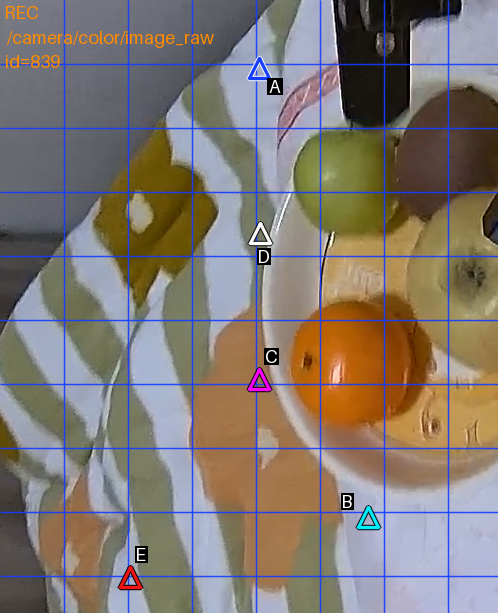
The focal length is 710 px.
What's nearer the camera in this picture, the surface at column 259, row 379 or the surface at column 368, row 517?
the surface at column 368, row 517

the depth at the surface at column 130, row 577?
0.835m

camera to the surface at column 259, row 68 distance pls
0.713m

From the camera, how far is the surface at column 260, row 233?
0.750m

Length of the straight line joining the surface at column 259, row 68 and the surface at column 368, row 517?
0.506m

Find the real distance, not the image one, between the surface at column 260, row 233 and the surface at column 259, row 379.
0.154m

